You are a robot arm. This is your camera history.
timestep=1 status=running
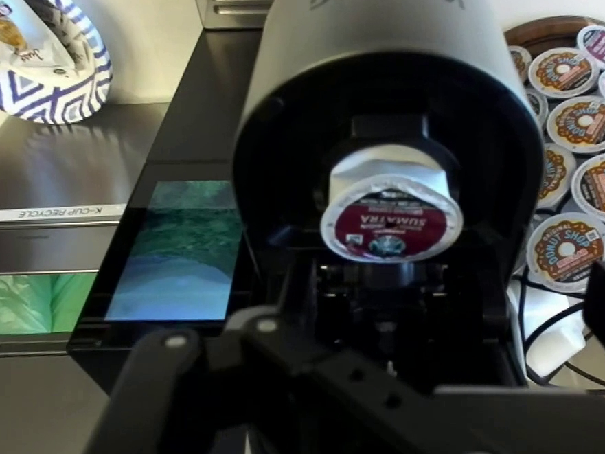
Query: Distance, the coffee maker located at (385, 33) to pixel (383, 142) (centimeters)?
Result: approx. 3.6 cm
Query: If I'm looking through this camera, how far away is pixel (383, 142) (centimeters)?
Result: approx. 17.3 cm
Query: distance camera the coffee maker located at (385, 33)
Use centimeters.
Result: approx. 15.8 cm
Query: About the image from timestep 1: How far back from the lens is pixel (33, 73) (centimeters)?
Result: approx. 51.6 cm
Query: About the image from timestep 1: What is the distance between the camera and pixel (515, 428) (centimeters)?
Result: approx. 8.4 cm
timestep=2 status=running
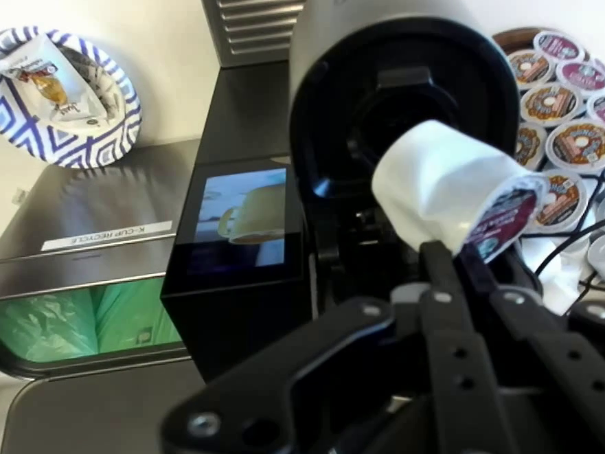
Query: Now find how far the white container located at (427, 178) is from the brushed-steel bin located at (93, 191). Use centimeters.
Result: approx. 47.4 cm
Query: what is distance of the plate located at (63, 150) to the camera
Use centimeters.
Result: approx. 58.3 cm
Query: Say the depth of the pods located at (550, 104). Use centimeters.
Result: approx. 40.4 cm
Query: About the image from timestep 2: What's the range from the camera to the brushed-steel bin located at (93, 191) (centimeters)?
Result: approx. 55.7 cm
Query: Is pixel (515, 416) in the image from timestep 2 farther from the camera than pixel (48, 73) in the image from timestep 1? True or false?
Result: false
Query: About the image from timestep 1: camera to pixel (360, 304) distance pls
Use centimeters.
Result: approx. 21.2 cm
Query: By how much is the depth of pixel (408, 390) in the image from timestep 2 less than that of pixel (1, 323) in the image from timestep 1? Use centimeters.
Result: 37.3 cm
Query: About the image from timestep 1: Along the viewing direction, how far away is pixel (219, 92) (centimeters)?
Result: approx. 36.3 cm
